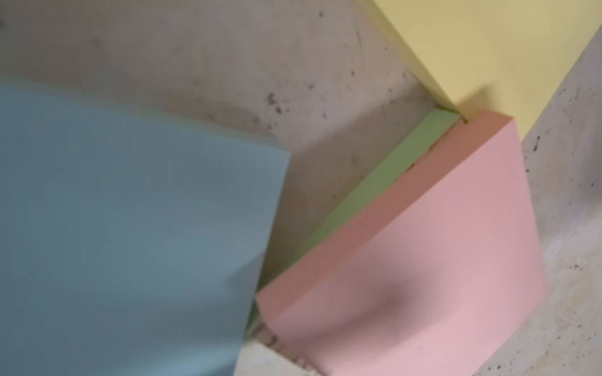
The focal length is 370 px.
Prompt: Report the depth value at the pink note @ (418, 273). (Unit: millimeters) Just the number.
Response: 87

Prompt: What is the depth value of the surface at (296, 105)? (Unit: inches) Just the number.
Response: 3.3

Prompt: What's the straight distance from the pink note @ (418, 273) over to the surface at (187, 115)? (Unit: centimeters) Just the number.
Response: 6.1

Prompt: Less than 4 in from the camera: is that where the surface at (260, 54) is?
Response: Yes.

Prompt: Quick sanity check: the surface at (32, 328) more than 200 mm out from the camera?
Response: No.

